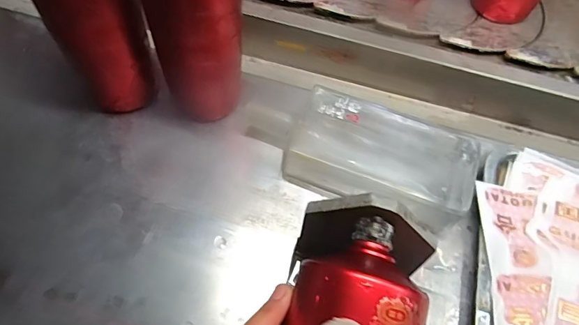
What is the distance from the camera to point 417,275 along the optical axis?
1.271 feet

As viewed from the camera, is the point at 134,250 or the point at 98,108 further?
the point at 98,108

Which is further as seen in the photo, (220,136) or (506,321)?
(220,136)

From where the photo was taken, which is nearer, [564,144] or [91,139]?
[91,139]

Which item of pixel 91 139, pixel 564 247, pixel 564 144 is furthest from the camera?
pixel 564 144

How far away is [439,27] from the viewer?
51.0 cm

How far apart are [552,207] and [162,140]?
40.4cm

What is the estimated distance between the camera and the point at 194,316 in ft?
1.168

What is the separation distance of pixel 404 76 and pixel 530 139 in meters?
0.172

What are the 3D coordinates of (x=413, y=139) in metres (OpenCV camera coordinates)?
(0.121, -0.022, 0.412)

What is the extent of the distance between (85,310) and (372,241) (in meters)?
0.250

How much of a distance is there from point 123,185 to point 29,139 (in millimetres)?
120

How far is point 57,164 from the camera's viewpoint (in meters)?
0.427

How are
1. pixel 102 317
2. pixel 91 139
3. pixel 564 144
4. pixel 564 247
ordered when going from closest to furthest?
pixel 102 317
pixel 564 247
pixel 91 139
pixel 564 144

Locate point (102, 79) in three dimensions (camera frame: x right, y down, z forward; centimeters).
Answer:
(-19.5, -8.6, 43.9)

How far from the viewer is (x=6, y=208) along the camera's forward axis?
1.315 feet

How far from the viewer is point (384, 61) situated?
1.665 feet

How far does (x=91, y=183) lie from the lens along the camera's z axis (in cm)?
41.8

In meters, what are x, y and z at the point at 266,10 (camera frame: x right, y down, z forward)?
(-0.027, -0.183, 0.506)

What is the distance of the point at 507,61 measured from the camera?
495 mm

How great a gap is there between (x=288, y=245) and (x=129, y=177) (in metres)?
0.174

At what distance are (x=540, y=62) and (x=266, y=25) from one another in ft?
1.059

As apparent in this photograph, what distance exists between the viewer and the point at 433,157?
403 millimetres
